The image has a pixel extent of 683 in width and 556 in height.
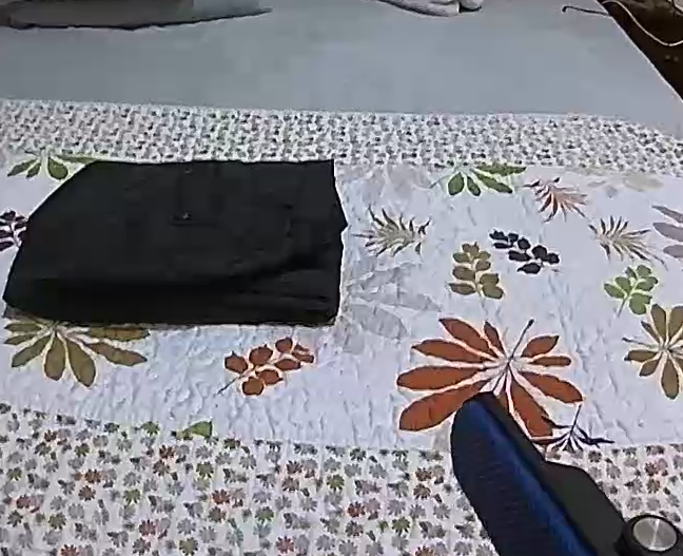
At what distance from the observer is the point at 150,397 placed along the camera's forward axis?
1.805 ft

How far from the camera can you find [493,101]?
3.549 ft

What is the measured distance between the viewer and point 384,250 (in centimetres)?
74.7

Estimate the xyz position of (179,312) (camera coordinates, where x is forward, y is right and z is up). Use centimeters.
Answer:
(63.5, -16.1, -3.6)

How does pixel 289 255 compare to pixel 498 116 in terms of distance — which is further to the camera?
pixel 498 116

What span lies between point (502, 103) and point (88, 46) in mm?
864

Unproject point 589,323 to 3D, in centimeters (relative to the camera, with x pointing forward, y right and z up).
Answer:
(64.6, 26.3, -5.1)

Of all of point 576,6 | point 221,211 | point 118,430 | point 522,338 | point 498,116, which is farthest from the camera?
point 576,6

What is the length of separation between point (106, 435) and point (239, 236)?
0.28 metres

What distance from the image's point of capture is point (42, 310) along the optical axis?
619 millimetres

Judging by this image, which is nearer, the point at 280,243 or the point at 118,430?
the point at 118,430

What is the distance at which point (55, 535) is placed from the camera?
1.429 ft

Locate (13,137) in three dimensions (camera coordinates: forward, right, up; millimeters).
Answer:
(935, -527, 225)

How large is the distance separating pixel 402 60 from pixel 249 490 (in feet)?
3.13

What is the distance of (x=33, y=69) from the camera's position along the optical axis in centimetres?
115.4

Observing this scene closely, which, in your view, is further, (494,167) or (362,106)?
(362,106)

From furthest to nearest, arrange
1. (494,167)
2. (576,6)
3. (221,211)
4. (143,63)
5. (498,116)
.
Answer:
(576,6) → (143,63) → (498,116) → (494,167) → (221,211)

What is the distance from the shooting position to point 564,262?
731mm

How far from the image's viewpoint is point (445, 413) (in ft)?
1.83

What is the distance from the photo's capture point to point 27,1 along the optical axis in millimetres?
1299

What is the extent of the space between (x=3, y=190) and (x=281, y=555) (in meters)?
0.64

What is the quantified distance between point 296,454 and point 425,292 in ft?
0.80

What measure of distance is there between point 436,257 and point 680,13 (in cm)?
164.5
